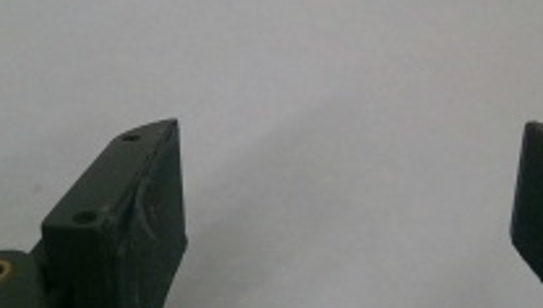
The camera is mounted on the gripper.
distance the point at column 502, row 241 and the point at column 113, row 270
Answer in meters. Approx. 0.130 m
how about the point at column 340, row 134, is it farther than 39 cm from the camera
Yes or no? No
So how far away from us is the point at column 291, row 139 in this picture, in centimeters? Approx. 15.9 cm
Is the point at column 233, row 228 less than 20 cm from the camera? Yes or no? Yes
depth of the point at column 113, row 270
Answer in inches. Approx. 2.7 in
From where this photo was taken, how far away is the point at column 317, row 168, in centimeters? Approx. 15.8 cm
